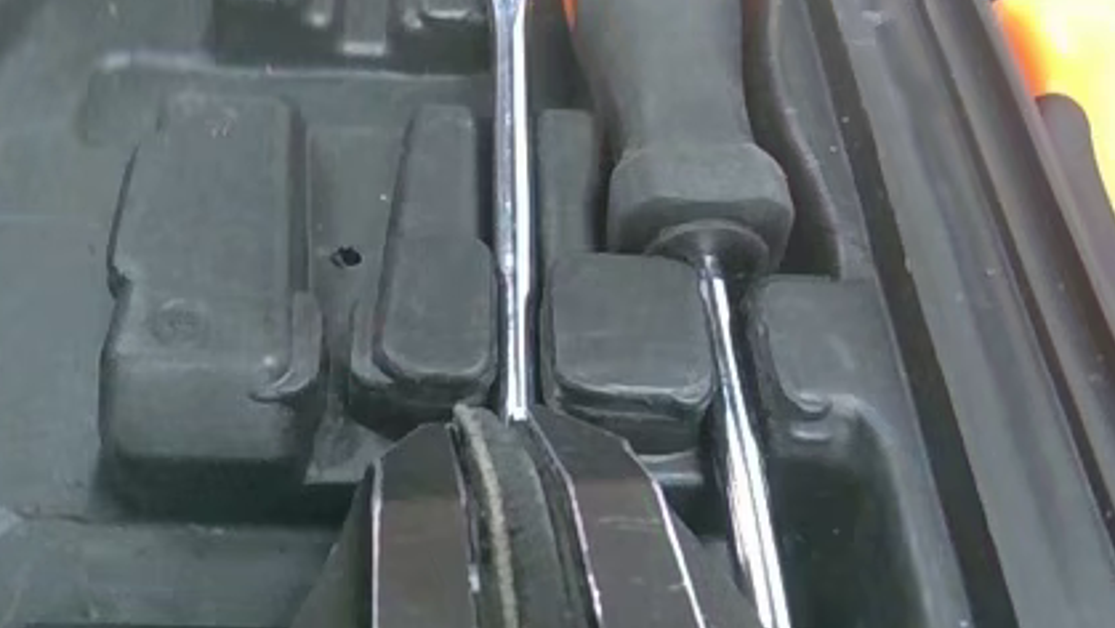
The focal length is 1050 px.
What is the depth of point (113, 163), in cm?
15.3
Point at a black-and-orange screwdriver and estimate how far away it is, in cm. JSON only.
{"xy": [698, 195], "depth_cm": 12.6}
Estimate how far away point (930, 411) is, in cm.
11.1
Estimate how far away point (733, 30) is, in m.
0.145
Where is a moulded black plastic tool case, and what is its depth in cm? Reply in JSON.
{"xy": [41, 323], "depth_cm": 13.6}
